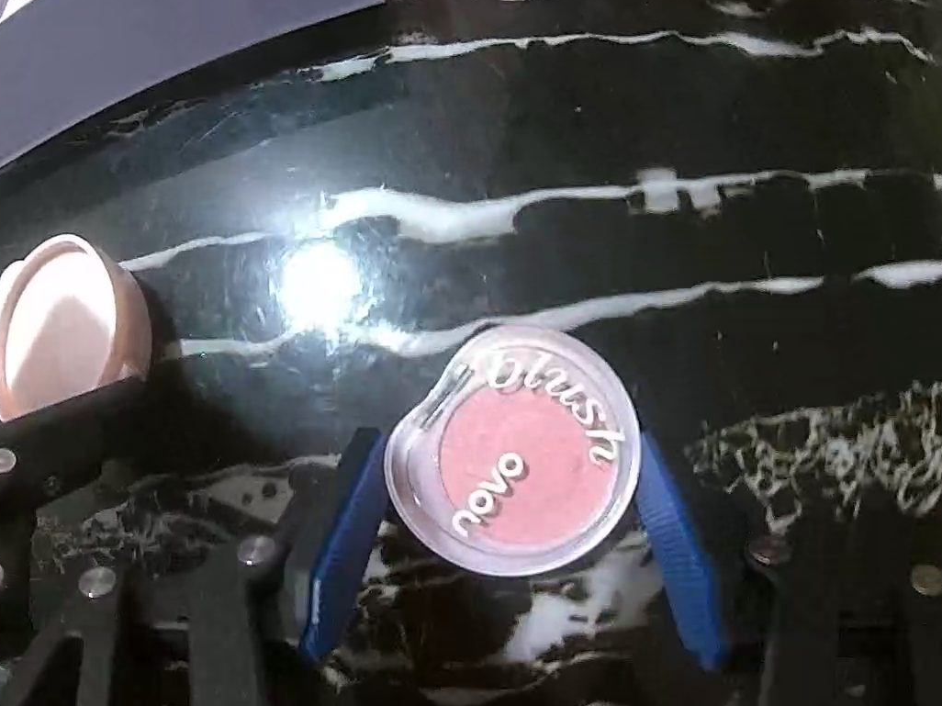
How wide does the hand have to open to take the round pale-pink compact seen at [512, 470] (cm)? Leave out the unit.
4.9
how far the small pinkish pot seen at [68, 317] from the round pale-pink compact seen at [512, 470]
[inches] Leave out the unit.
4.9
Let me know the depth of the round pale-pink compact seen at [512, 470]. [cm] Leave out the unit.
11.5
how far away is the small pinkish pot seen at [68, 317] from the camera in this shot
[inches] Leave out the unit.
4.7
